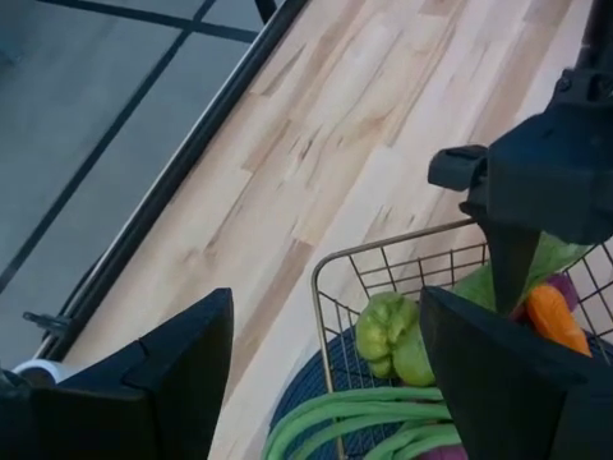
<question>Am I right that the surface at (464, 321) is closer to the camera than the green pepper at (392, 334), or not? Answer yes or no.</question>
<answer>yes</answer>
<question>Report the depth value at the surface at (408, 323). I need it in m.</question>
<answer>0.314 m</answer>
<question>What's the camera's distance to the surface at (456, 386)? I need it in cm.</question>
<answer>8.8 cm</answer>
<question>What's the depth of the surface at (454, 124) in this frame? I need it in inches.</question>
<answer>19.4 in</answer>
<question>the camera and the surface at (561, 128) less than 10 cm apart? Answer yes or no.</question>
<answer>no</answer>
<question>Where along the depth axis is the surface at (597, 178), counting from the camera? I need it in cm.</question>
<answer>14.6 cm</answer>
